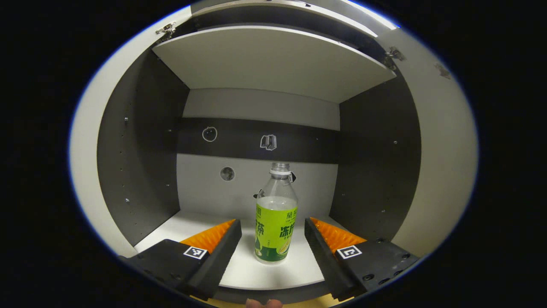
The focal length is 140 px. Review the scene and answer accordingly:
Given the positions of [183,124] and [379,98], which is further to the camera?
[183,124]

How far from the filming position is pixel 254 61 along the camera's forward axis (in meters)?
0.233

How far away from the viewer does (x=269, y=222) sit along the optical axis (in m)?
0.178

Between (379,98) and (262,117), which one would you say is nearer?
(379,98)

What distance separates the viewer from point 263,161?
385mm

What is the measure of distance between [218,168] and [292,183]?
22.4 cm

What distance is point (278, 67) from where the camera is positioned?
10.07 inches

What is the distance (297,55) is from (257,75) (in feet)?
0.421

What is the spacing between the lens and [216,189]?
0.367 metres

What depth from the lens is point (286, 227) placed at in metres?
0.180

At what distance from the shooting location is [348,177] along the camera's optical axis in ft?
1.173

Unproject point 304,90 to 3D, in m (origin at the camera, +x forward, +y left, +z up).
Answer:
(0.366, -0.099, 0.226)

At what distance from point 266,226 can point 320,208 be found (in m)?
0.306

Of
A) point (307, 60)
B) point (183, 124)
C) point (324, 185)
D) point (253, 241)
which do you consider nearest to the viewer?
point (307, 60)

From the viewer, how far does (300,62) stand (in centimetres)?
22.7

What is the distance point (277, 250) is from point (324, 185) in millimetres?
295

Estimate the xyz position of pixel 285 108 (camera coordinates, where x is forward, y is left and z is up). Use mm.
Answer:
(389, -40, 163)

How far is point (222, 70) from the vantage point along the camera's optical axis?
26.4 cm

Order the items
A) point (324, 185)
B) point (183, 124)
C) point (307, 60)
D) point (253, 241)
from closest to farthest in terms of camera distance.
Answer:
point (307, 60)
point (253, 241)
point (183, 124)
point (324, 185)

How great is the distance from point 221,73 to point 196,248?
15.51 inches

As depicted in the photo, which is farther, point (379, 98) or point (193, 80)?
point (193, 80)

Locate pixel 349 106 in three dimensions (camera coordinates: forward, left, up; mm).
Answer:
(362, -248, 180)

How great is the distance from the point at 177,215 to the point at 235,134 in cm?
34.9
